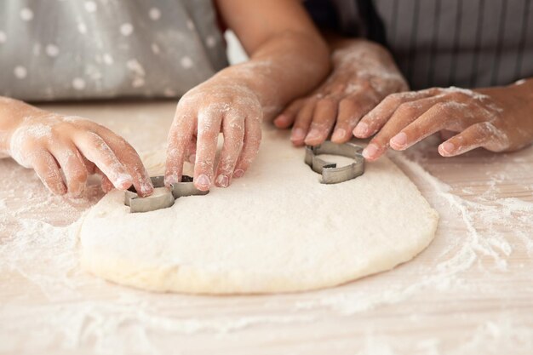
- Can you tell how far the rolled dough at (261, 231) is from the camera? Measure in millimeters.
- 761 mm
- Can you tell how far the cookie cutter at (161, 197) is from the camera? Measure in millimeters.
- 791 mm
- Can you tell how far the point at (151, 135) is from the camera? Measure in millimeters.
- 1000 mm
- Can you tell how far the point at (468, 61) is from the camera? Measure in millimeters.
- 1156 mm
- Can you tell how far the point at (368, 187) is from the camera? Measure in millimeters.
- 846 mm
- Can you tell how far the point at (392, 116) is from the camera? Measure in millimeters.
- 906 mm
